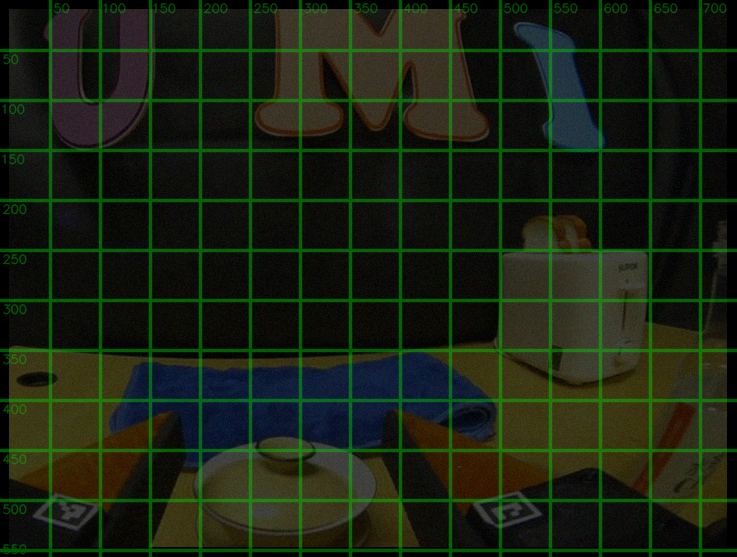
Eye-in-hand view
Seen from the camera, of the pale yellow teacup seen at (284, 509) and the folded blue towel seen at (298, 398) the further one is the folded blue towel.
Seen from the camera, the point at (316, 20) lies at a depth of 0.439m.
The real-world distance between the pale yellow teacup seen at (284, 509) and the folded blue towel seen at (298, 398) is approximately 0.187m.
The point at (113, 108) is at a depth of 0.368m.
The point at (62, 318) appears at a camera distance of 0.439m.
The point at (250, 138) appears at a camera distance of 0.455m.
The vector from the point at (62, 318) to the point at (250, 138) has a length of 0.414m.
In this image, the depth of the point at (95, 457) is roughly 0.089m.
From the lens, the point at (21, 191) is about 0.383m away.
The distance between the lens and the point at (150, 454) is 0.100m.
